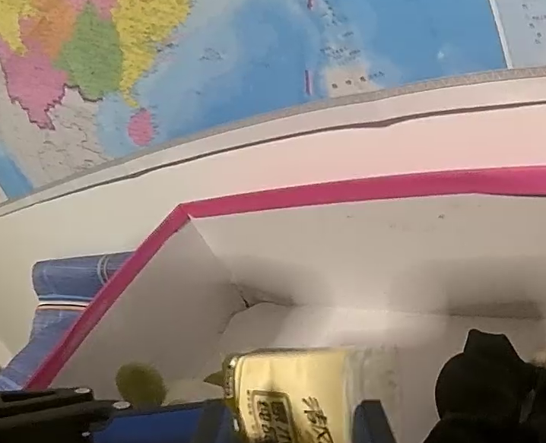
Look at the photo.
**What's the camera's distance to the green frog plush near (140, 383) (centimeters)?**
23.6

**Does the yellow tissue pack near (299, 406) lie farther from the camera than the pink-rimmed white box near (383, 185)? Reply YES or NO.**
NO

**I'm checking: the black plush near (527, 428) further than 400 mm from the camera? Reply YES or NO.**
NO

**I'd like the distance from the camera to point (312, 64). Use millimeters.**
260

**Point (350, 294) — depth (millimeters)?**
311

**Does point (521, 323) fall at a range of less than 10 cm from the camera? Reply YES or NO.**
NO

